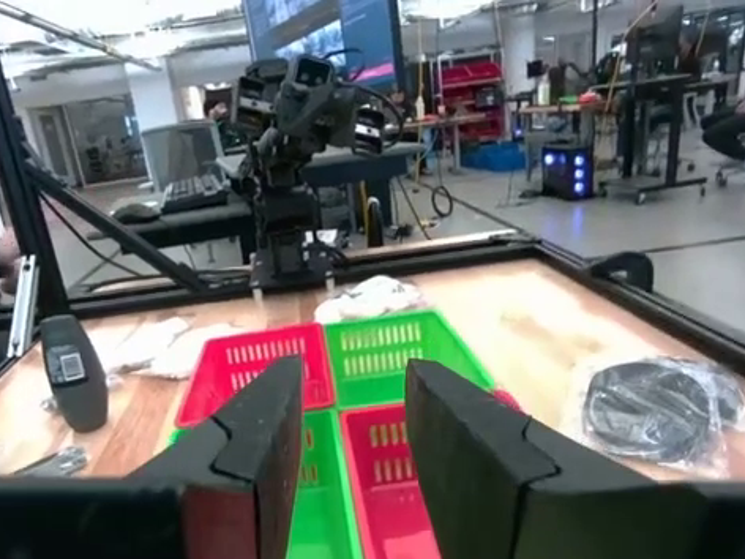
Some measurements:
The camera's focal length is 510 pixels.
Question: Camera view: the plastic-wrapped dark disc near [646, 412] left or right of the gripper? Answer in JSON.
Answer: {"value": "right"}

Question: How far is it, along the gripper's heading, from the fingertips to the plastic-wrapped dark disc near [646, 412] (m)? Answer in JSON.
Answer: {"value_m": 0.209}

